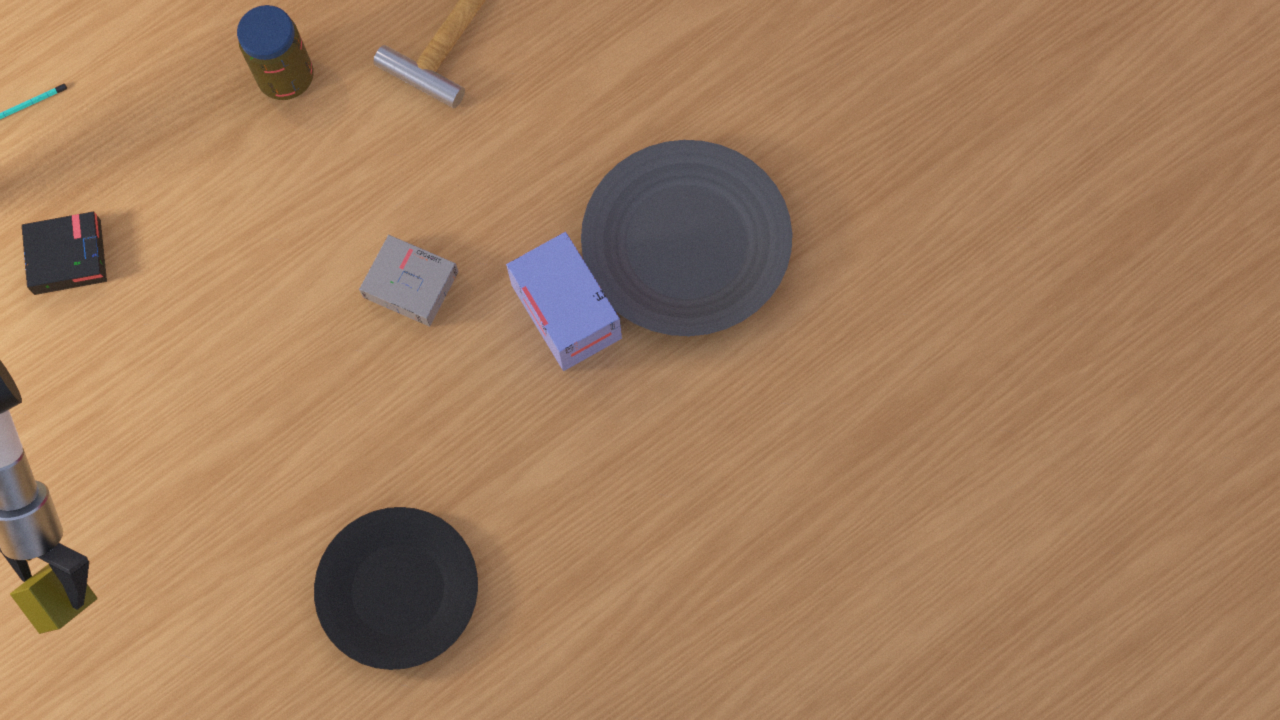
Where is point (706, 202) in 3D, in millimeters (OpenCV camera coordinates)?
(76, -179, 2129)

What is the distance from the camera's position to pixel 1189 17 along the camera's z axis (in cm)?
218.9

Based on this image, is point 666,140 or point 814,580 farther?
point 666,140

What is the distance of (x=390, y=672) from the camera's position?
1976 millimetres

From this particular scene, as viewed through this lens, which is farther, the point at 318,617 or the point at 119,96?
the point at 119,96

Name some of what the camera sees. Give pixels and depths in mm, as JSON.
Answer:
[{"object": "box", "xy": [564, 301], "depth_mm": 2028}, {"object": "plate", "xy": [687, 237], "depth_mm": 2116}]

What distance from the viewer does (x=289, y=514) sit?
6.669 feet

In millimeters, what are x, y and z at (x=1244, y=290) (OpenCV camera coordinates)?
(672, -77, 2082)

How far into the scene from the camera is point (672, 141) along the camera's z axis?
7.000 feet

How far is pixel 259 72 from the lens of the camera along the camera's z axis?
2.12 m

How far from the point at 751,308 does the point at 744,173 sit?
164 millimetres

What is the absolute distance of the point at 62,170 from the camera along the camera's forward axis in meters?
2.17

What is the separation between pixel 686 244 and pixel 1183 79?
0.61 meters

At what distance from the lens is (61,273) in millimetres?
2099

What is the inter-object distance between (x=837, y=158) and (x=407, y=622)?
71.3 cm

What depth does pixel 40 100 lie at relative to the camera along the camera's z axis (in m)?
2.19

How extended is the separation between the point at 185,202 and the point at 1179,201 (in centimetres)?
113.3
